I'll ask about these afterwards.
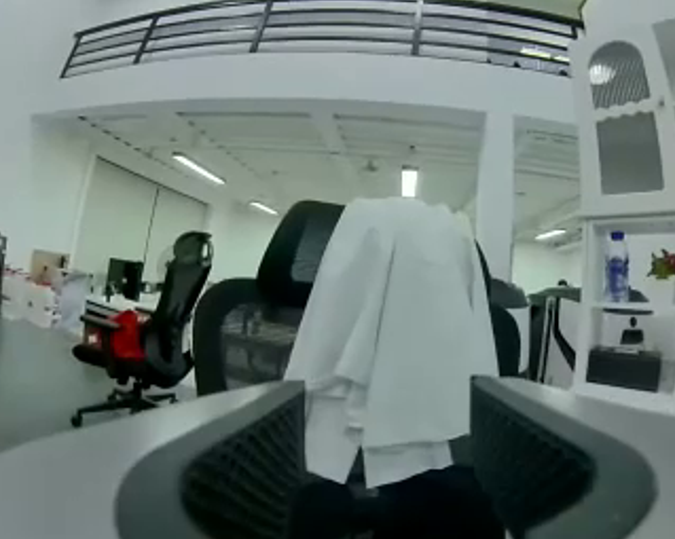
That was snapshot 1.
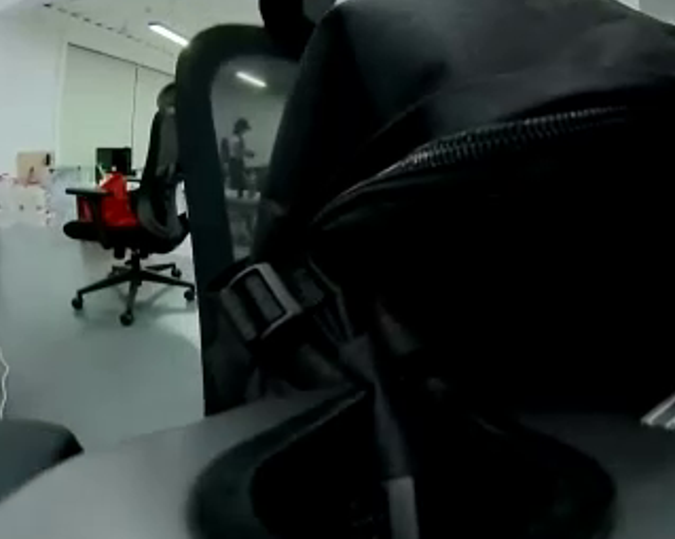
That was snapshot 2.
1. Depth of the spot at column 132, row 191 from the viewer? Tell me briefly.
138 cm, roughly.
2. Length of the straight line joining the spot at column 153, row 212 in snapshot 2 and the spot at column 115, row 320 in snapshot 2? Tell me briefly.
approx 60 cm
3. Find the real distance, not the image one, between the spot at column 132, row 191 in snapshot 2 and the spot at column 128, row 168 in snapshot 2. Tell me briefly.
About 383 cm.
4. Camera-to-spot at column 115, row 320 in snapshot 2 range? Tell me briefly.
About 153 cm.
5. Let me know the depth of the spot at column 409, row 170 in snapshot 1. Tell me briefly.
I'd say 346 cm.
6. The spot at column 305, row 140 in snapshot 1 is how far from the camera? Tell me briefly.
About 343 cm from the camera.
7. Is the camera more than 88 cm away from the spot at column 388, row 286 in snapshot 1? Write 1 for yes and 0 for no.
0
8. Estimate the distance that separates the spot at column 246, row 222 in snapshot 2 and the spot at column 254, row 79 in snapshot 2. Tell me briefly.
15 cm or so.
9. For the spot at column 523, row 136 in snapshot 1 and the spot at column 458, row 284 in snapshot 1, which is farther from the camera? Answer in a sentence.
The spot at column 523, row 136 in snapshot 1 sits farther back.
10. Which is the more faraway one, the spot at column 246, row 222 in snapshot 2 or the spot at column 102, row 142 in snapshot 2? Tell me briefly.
the spot at column 102, row 142 in snapshot 2
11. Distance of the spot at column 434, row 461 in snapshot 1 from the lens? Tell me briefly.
Roughly 40 cm from the viewpoint.
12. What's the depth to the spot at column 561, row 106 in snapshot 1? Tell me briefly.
191 cm or so.
